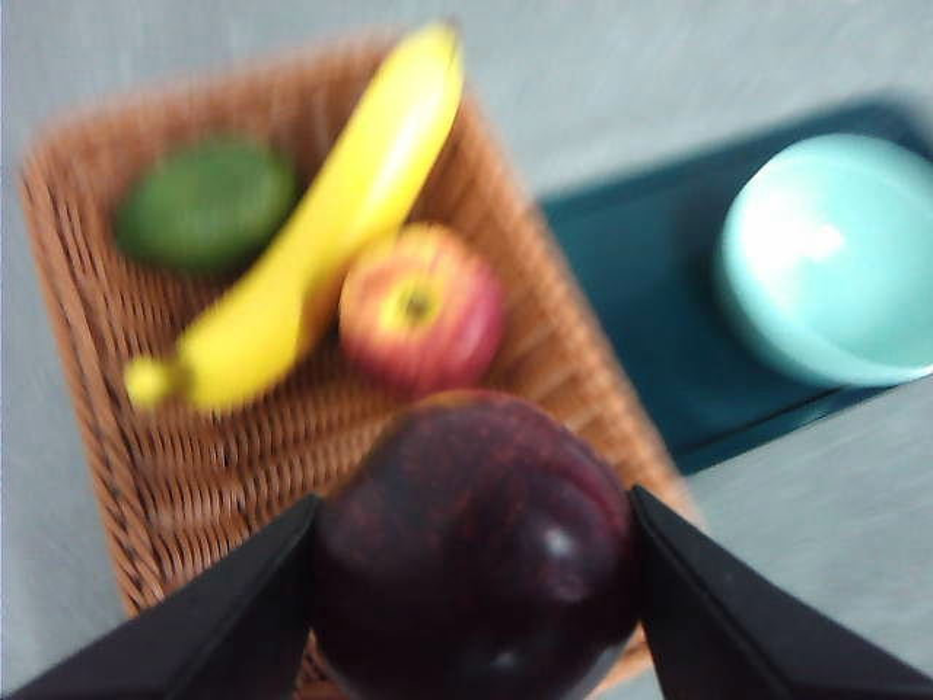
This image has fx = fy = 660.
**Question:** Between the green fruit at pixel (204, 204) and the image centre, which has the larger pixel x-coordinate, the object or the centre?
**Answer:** the centre

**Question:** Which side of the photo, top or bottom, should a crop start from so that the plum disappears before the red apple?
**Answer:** bottom

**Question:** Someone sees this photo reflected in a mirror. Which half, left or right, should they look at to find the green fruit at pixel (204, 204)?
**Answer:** right

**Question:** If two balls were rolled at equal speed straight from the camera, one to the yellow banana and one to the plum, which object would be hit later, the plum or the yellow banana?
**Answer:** the yellow banana

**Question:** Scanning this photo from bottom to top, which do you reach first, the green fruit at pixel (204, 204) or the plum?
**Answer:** the plum

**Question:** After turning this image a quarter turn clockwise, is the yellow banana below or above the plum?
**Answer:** above

